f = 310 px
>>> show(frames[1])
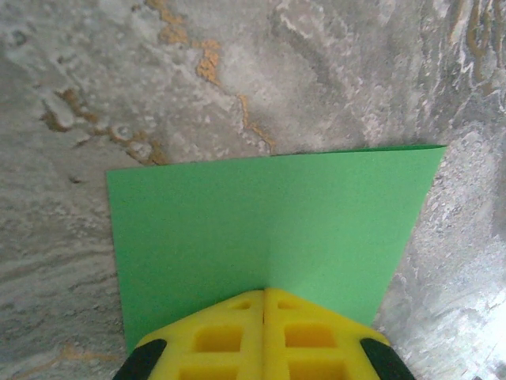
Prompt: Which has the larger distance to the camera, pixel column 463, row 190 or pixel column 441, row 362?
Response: pixel column 441, row 362

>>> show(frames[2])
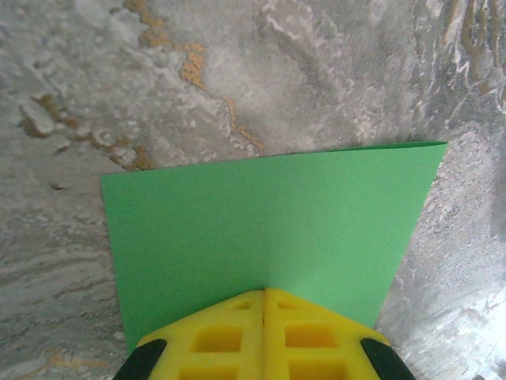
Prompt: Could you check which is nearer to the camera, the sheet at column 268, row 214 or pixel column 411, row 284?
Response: sheet at column 268, row 214

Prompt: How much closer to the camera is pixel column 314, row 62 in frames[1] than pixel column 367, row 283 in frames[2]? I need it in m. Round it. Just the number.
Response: 0.05

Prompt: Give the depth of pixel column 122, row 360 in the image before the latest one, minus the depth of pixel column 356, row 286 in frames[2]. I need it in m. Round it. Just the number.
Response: -0.04

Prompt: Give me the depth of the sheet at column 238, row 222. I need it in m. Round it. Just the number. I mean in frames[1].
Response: 0.07

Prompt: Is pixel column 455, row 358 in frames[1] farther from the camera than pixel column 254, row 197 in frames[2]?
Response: Yes.

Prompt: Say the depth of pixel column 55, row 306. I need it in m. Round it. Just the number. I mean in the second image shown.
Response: 0.06

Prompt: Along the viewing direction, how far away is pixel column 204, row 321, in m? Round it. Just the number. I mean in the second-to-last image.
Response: 0.07

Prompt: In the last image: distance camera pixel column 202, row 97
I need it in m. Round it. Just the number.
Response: 0.06

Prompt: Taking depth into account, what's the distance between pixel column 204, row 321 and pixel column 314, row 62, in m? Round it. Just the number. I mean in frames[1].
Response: 0.06

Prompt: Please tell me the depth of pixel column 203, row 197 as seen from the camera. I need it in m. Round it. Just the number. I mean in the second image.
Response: 0.07

